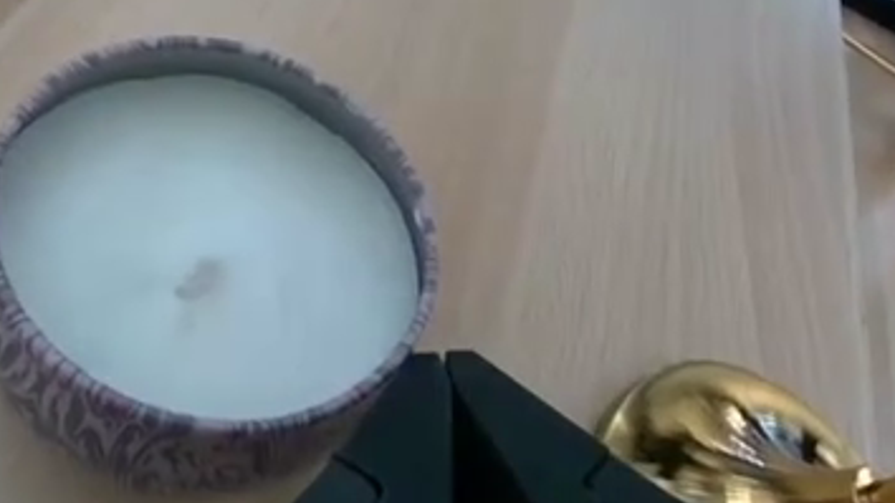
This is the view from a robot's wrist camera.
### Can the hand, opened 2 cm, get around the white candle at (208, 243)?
no

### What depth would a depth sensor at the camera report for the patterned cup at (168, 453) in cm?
9.6

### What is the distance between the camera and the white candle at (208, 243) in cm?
10.9

